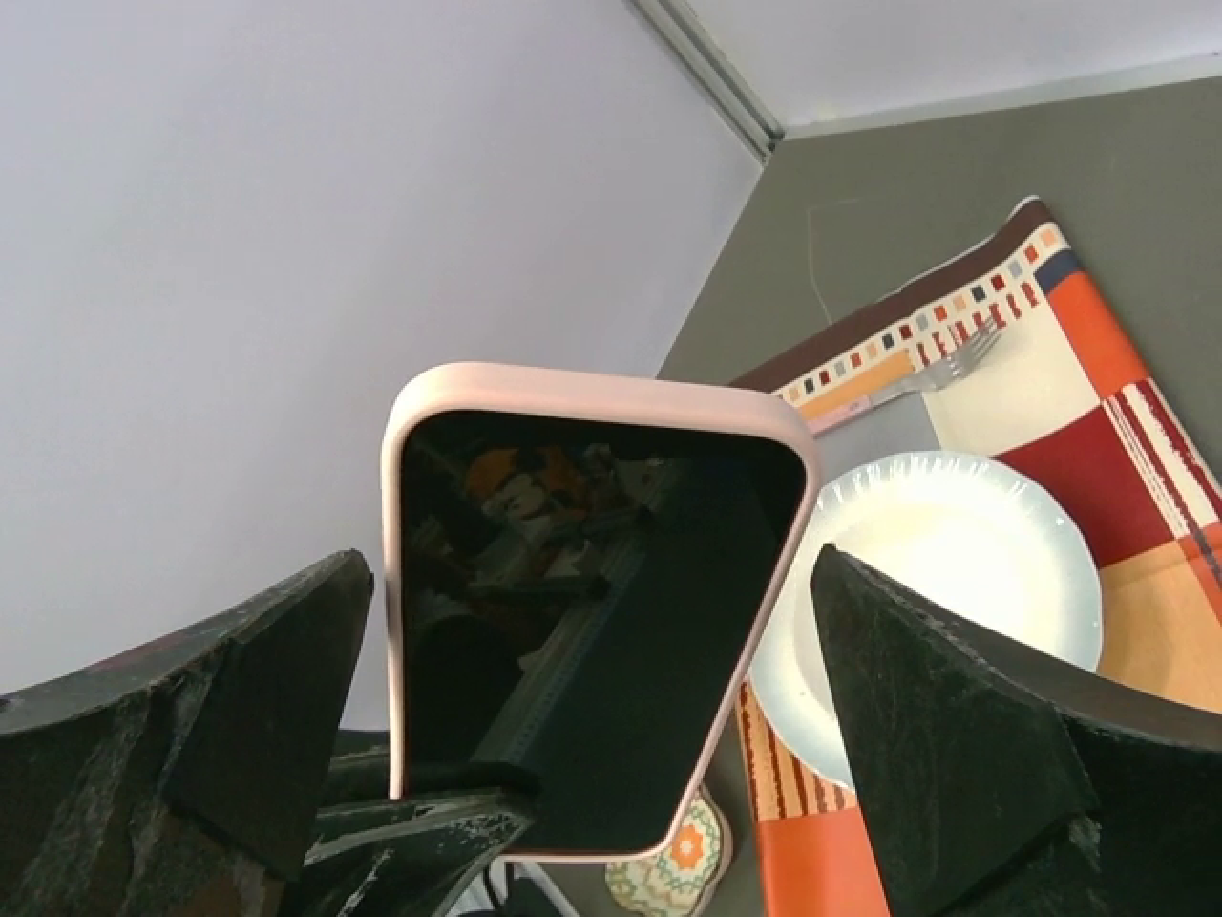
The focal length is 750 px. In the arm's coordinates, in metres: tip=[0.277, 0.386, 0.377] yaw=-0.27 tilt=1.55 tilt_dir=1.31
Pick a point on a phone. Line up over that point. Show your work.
Phone: pixel (592, 533)
Spot straight below the gripper: (592, 566)
Error right in the image ≈ 0.012 m
Error up in the image ≈ -0.003 m
Image right, in the arm's axes = (cos(yaw), sin(yaw)) = (cos(-0.27), sin(-0.27)) = (0.964, -0.267)
Image up, in the arm's axes = (-sin(yaw), cos(yaw)) = (0.267, 0.964)
Move = error right * image right + error up * image up = 0.012 * (0.964, -0.267) + (-0.003) * (0.267, 0.964) = (0.011, -0.006) m
Target = tip + move = (0.277, 0.386) + (0.011, -0.006) = (0.288, 0.380) m
Distance to move = sqrt(0.011^2 + (-0.006)^2) = 0.013 m
Lined up before the move (within 0.02 m)? 0.013 < 0.02, so yes
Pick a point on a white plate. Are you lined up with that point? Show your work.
White plate: pixel (957, 526)
Spot straight below the gripper: (592, 566)
Error right in the image ≈ -0.003 m
Error up in the image ≈ 0.176 m
Image right, in the arm's axes = (cos(yaw), sin(yaw)) = (cos(-0.27), sin(-0.27)) = (0.964, -0.267)
Image up, in the arm's axes = (-sin(yaw), cos(yaw)) = (0.267, 0.964)
Move = error right * image right + error up * image up = -0.003 * (0.964, -0.267) + 0.176 * (0.267, 0.964) = (0.044, 0.170) m
Target = tip + move = (0.277, 0.386) + (0.044, 0.170) = (0.321, 0.556) m
Distance to move = sqrt(0.044^2 + 0.170^2) = 0.176 m
Lined up (within 0.02 m)? 0.176 >= 0.02, so no
